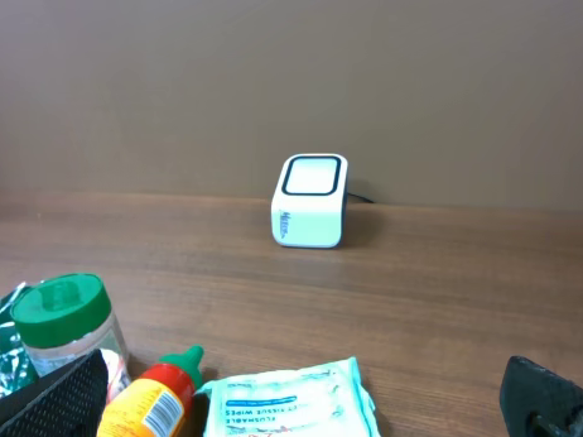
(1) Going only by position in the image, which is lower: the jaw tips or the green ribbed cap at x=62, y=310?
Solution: the jaw tips
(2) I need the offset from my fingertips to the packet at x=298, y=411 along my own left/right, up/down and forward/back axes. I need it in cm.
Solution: 0.5 cm left; 15.5 cm down; 12.6 cm forward
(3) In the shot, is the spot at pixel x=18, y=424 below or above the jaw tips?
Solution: below
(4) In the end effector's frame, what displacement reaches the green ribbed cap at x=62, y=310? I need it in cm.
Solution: 17.9 cm left; 10.9 cm down; 17.3 cm forward
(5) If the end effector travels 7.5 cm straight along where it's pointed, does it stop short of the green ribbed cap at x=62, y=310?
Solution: yes
